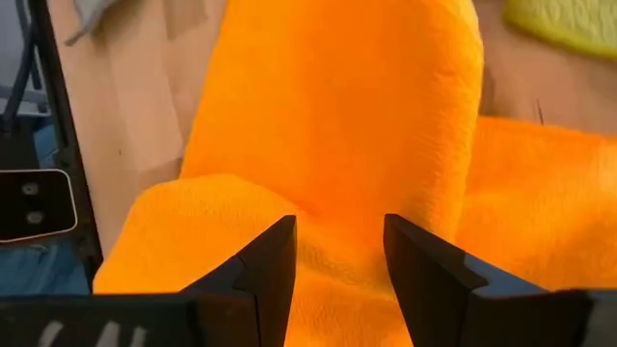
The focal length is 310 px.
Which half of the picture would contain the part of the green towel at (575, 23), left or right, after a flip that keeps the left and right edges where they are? right
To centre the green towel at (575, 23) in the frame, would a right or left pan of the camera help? right
